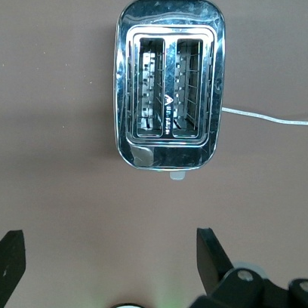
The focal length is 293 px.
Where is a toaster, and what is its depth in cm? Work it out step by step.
Position in the image: (171, 81)
Opposite edges: (114, 84), (223, 81)
Size in pixels = sqrt((223 - 114)^2 + (84 - 81)^2) = 109 px
Real size ≈ 15.3 cm
Distance = focal length * real size / size in pixels = 293 * 15.3 / 109 = 41.1 cm
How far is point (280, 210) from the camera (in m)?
0.631
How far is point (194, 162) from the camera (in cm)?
43.1
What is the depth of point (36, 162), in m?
0.623
